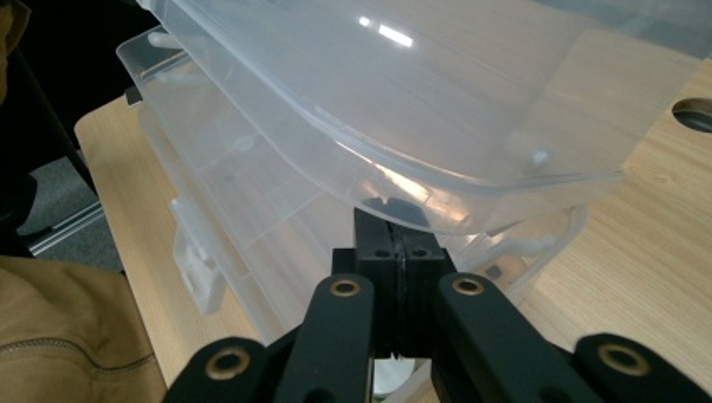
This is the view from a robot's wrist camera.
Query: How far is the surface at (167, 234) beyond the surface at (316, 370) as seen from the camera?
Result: ~313 millimetres
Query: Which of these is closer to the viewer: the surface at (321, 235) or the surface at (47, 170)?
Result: the surface at (321, 235)
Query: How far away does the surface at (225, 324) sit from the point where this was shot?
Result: ~297 millimetres
